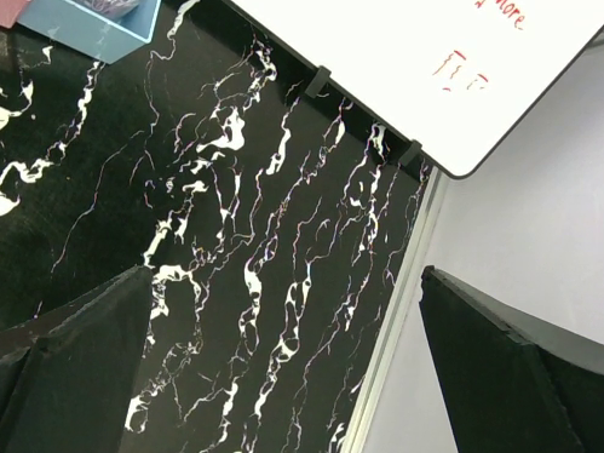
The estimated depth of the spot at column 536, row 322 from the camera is 9.9 cm.
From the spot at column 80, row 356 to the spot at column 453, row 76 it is 49.5 cm.
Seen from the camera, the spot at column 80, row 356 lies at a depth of 9.9 cm.
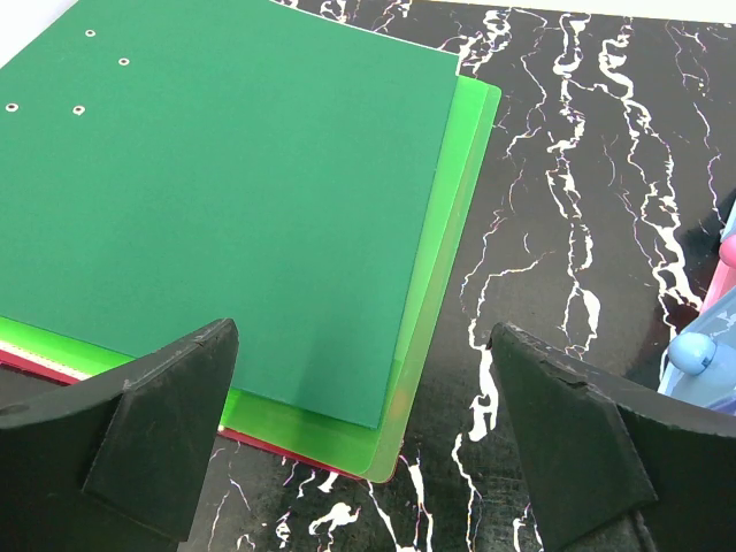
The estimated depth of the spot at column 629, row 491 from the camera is 7.3 cm.
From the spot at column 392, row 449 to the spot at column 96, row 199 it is 20.9 cm.
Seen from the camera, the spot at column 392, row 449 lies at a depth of 21.7 cm.
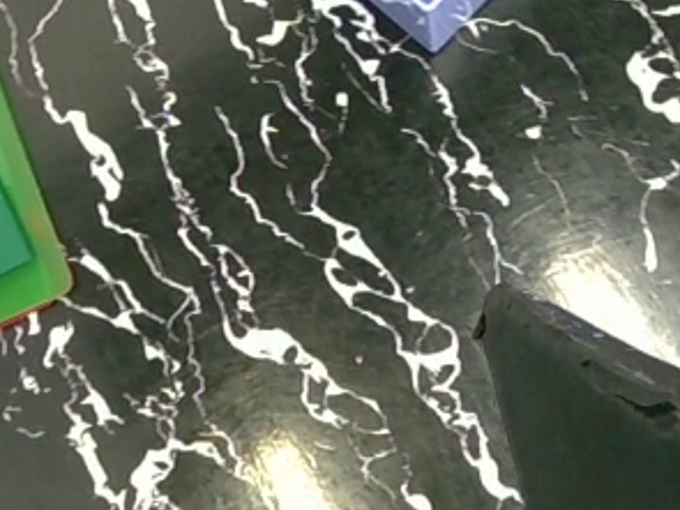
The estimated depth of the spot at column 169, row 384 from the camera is 42.8 cm.
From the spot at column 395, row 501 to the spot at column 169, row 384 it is 11.6 cm.
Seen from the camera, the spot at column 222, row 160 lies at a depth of 43.7 cm.
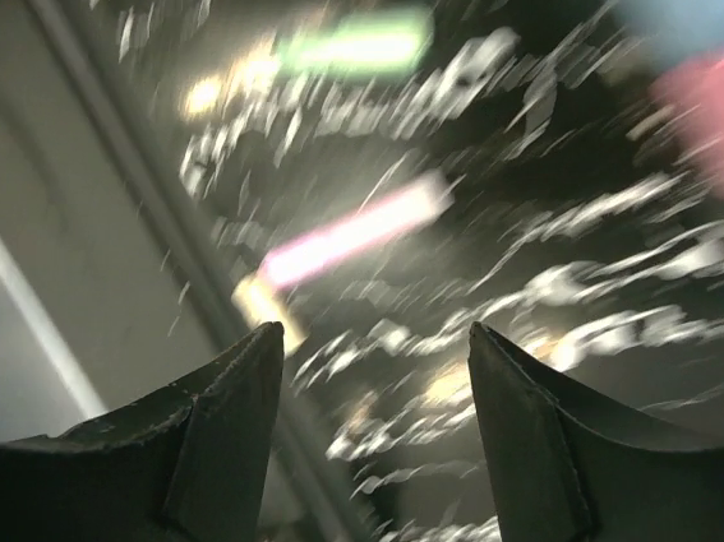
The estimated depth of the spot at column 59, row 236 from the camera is 35.0 cm.
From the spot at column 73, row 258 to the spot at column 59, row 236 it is 1.7 cm.
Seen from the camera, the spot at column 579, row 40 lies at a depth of 24.8 cm.
